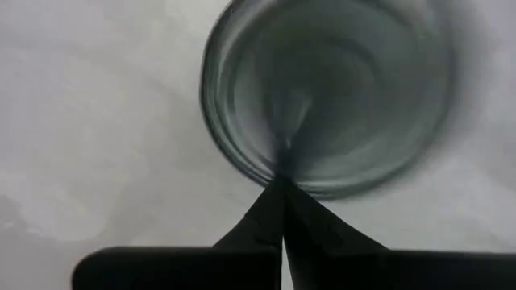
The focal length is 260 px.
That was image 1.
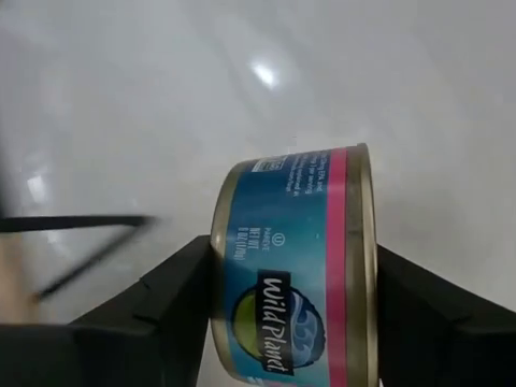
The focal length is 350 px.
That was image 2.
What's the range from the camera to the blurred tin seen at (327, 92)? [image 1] 12.7 cm
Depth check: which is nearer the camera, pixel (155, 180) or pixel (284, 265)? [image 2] pixel (284, 265)
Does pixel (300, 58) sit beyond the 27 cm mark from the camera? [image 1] no
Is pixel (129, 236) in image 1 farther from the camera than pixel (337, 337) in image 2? yes
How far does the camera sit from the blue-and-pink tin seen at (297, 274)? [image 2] 8.4 cm
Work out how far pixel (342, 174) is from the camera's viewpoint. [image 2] 9.2 cm
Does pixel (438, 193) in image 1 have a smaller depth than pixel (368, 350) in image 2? no
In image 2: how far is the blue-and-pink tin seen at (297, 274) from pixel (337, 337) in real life 1.7 cm
